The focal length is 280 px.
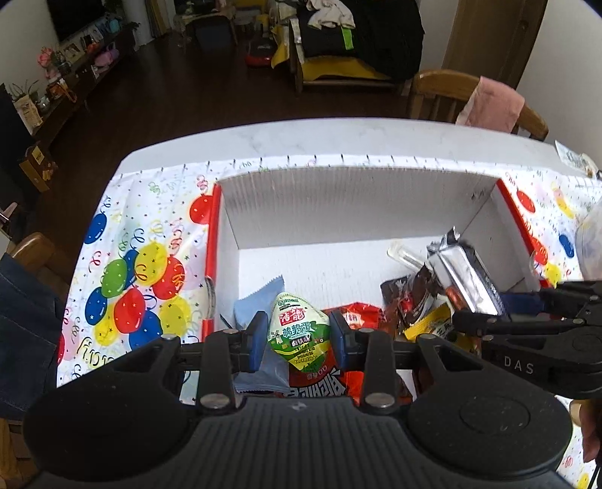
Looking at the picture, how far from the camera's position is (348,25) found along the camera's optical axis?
122.8 centimetres

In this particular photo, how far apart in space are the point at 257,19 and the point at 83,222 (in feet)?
10.39

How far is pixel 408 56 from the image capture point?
1419mm

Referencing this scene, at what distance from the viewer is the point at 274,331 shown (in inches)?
5.89

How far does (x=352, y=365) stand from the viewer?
0.340 ft

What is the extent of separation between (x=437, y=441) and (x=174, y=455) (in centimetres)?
5.3

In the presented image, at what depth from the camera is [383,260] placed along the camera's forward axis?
0.992ft

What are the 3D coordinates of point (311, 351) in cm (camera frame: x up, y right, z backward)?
(-5.4, 0.7, -14.3)

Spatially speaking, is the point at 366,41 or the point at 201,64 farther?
the point at 201,64

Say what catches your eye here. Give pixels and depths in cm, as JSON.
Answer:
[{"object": "red bag", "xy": [339, 388], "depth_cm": 17.0}, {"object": "green-and-white egg packet", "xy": [299, 335], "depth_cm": 14.5}, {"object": "blue packet", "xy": [257, 298], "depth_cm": 22.7}, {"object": "white box", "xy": [339, 199], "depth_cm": 25.5}]

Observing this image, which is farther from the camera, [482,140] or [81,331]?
[482,140]

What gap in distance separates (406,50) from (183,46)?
2.58 meters

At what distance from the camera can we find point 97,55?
1.98 meters

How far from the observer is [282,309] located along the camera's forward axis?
0.16 m

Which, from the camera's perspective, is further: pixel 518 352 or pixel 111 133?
pixel 111 133

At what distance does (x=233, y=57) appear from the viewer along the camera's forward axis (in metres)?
2.20

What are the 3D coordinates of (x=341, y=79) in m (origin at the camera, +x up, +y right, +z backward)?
(1.170, 0.298, -1.657)

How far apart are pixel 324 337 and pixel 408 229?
0.20 m
